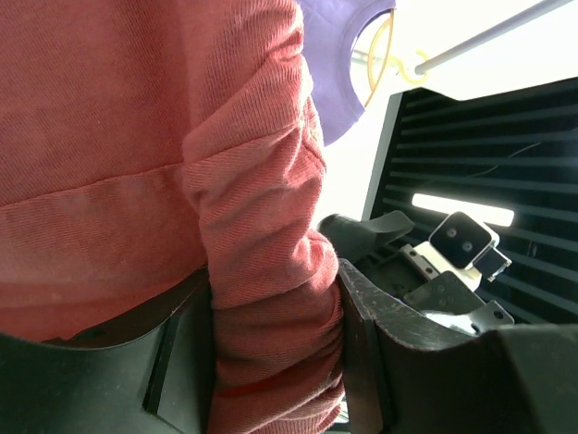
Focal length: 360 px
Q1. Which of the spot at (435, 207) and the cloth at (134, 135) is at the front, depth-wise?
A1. The cloth at (134, 135)

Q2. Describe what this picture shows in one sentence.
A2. A dark gripper holds a bunched-up piece of reddish-pink fabric close to the camera, with a white surface, a round purple item and part of some black and white machinery behind it.

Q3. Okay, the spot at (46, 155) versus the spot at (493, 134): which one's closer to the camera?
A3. The spot at (46, 155)

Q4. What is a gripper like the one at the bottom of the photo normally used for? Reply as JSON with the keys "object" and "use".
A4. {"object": "gripper", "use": "grasping and holding things so they can be moved"}

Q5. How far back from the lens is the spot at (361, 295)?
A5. Around 0.101 m

